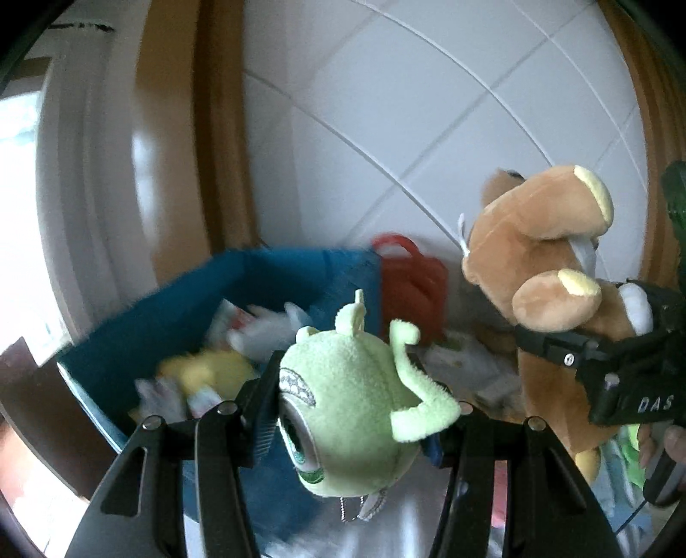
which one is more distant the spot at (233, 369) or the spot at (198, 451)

spot at (233, 369)

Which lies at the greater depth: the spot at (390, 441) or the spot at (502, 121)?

spot at (502, 121)

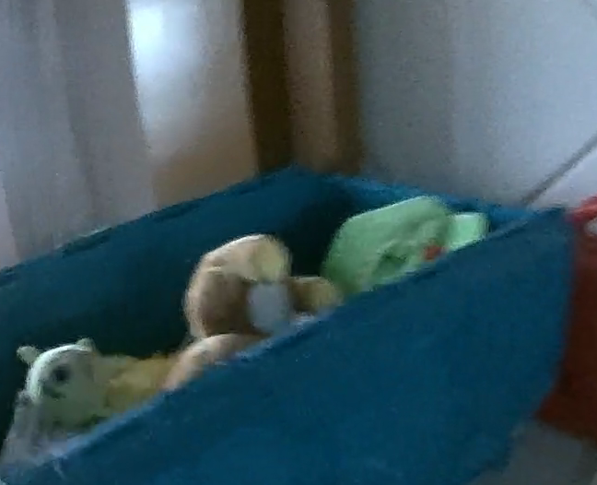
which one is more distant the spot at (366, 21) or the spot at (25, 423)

spot at (366, 21)

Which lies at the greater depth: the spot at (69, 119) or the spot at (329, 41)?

spot at (69, 119)

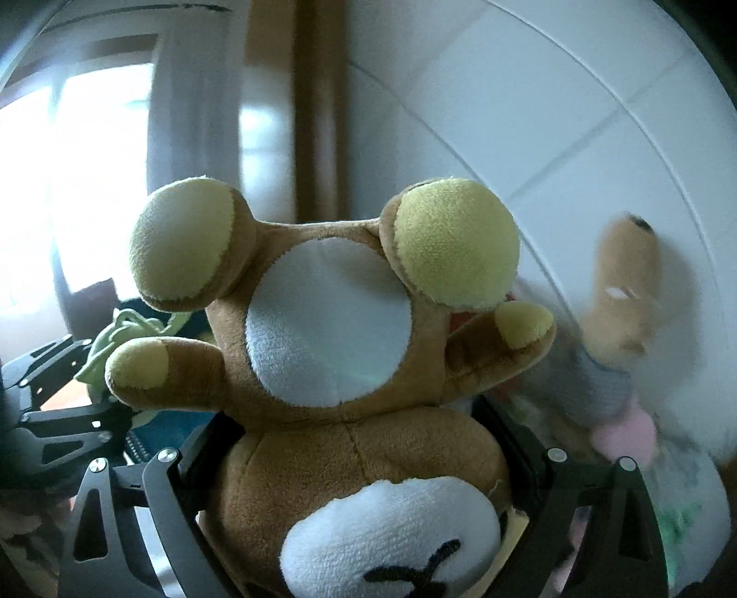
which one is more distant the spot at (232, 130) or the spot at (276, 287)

spot at (232, 130)

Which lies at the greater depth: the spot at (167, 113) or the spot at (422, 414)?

spot at (167, 113)

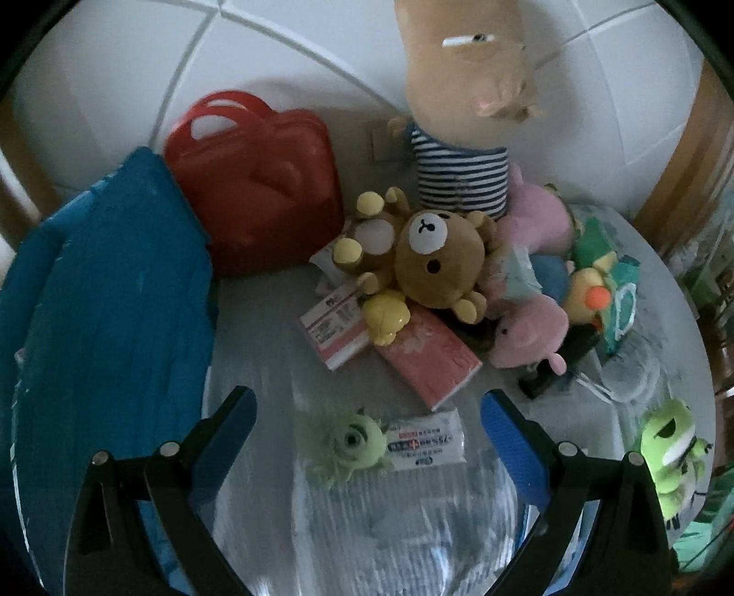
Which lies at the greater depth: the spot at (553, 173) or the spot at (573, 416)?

spot at (553, 173)

